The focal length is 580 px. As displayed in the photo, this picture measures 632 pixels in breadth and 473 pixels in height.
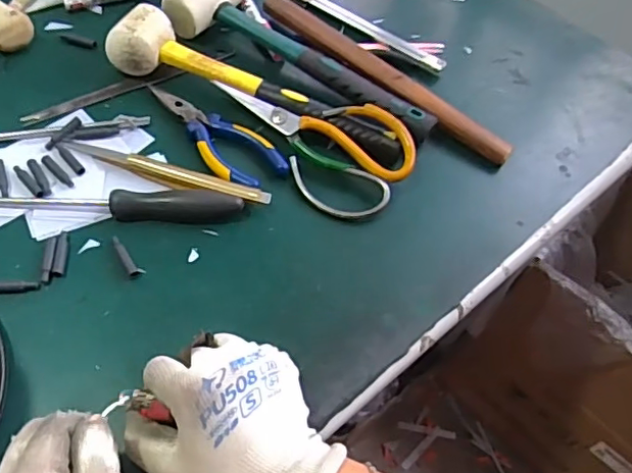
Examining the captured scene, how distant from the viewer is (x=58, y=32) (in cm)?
56.6

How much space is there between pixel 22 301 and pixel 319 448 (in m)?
0.234

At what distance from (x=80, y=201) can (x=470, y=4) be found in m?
0.475

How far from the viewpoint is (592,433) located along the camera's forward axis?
99.2 centimetres

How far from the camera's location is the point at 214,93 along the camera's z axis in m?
0.521

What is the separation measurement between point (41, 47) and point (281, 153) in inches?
10.59

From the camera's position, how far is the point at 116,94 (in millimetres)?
524

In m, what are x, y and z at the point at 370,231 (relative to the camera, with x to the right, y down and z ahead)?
(0.042, -0.004, 0.476)

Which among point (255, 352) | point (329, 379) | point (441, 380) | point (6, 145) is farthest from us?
point (441, 380)

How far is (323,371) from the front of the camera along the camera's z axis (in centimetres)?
40.9

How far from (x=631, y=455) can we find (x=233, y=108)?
2.789 feet

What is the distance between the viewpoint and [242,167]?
1.608 feet

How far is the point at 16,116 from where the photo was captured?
19.50 inches

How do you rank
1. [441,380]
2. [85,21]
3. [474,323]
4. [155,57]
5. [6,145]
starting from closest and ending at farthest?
[6,145] → [155,57] → [85,21] → [474,323] → [441,380]

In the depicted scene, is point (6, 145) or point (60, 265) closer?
point (60, 265)

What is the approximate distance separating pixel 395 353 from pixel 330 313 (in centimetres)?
5.5

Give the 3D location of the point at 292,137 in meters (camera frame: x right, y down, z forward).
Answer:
(-0.022, -0.086, 0.503)

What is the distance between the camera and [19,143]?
47.3cm

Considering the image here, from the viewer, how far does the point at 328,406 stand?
39.6 cm

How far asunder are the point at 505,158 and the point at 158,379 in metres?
0.361

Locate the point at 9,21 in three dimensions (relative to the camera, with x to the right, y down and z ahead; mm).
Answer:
(-291, -204, 522)

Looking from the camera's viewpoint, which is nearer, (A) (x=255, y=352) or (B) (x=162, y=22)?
(A) (x=255, y=352)
